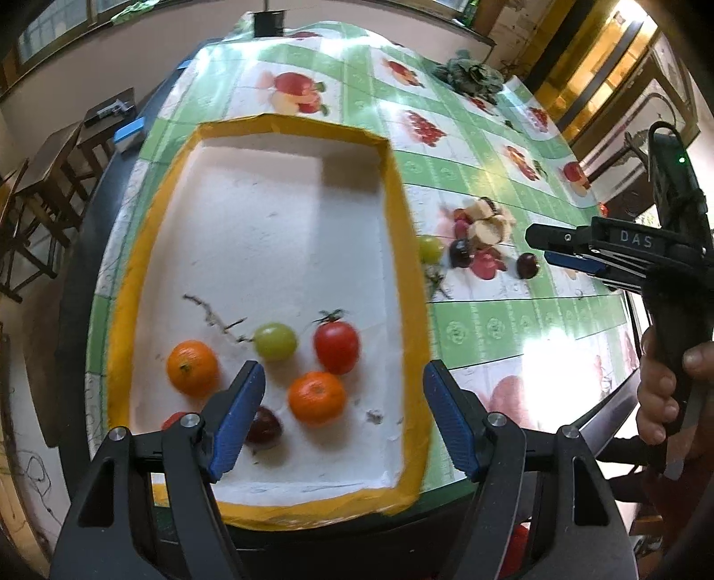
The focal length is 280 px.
Is the green tomato at column 273, row 339 too wide for gripper fingers that max out at 6.5 centimetres?
Answer:
No
Does the dark red round fruit at column 266, row 429 need to move down or up in the image so that it reaches the green tomato at column 273, row 339?
Answer:
up
